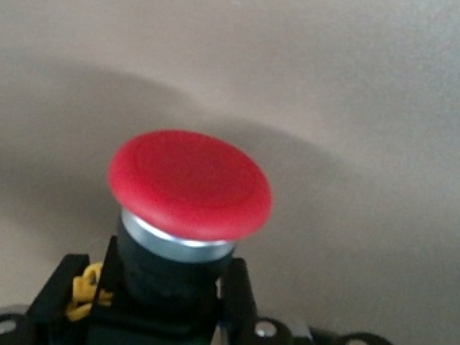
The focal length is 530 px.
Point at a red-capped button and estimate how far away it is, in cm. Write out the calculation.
Position in the image: (188, 183)
Edges: (117, 154), (266, 218)
Size in the image = sqrt((266 - 117)**2 + (218 - 154)**2) = 162 px
True size ~ 4.0 cm
Depth = focal length * true size / size in the image = 530 * 4.0 / 162 = 13.1 cm
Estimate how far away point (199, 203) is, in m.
0.12
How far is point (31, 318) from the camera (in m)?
0.12
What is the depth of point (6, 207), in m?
0.19
